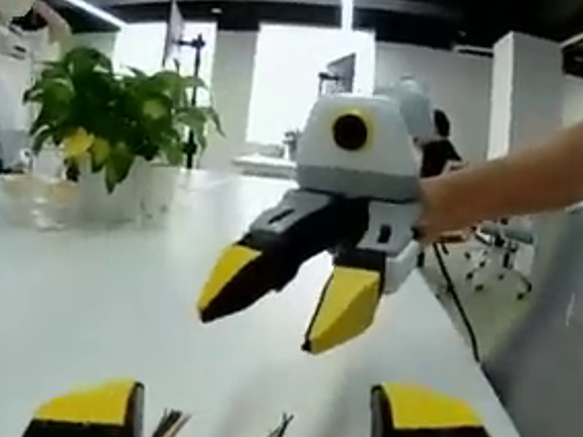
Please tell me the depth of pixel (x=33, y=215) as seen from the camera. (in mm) Roughly 710 mm.
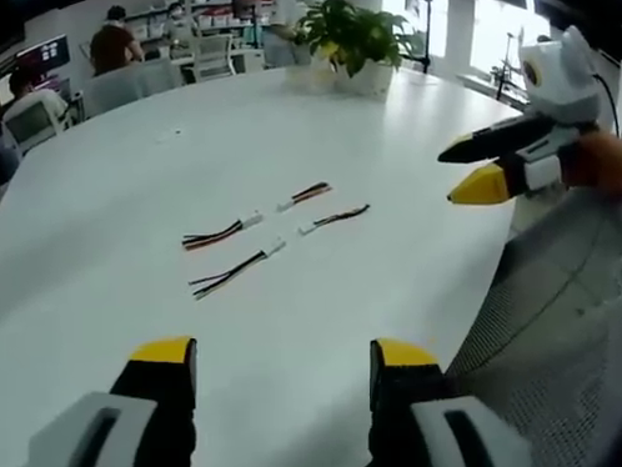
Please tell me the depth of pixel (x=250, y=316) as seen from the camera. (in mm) Roughly 203 mm.
